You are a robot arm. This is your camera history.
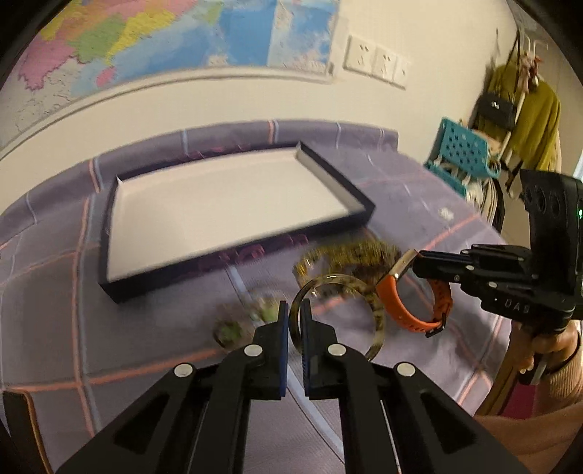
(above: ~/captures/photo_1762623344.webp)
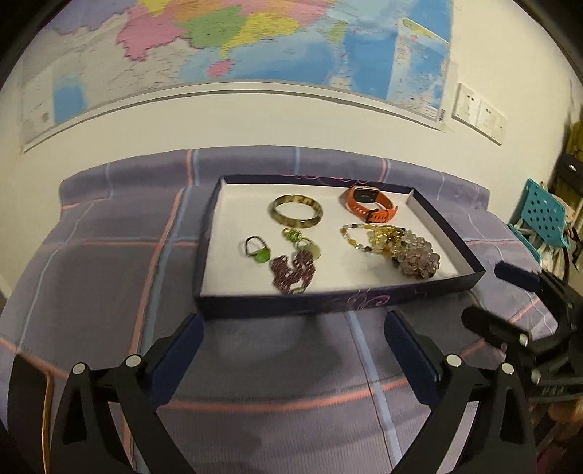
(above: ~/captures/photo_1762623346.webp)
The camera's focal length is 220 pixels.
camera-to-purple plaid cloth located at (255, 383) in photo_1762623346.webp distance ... 126 mm
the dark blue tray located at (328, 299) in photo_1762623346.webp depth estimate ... 157 mm
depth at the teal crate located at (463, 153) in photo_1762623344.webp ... 626 mm
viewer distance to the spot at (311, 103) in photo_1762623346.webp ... 299 mm
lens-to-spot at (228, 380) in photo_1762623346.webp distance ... 125 mm
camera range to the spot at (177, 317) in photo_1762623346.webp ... 152 mm
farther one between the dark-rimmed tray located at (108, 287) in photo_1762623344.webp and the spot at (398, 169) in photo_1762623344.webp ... The spot at (398, 169) in photo_1762623344.webp
